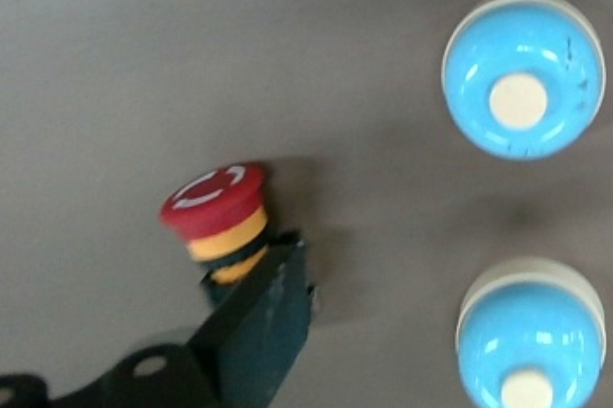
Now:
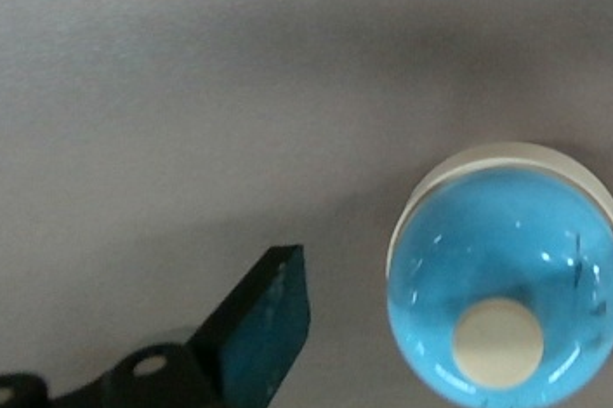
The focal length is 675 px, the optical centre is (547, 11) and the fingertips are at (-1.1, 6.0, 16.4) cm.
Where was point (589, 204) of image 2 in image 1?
[575, 24]
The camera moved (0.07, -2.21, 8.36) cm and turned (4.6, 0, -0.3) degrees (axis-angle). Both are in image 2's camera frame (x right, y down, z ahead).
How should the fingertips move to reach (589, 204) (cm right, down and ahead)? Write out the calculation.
In image 1: (575, 24)
Lens distortion: small
With the camera's turn undone = (575, 24) rotated by (-4.6, 0, 0.3) degrees = (575, 79)
Disparity in y = 79 - 204 = -125 px
Pixels from centre = 79 - 11 = 68 px
Depth = (focal length * move down - pixels from centre * move ahead) / disparity = (675 * (-2.21) - 68 * 8.36) / (-125) = (-1491.75 - 568.48) / (-125) = -2060.23 / (-125) = 16.5 cm
Right of the camera = (x - centre x) * depth / focal length = (589 - 547) * 16.5 / 675 = 1.0 cm
Down from the camera = (y - centre y) * depth / focal length = (204 - 11) * 16.5 / 675 = 4.7 cm
Offset = (right, down, depth) - fingertips = (1.0, 4.7, 16.5) - (-1.1, 6.0, 16.4) = (2.1, -1.3, 0.1) cm
Between the fingers? maybe
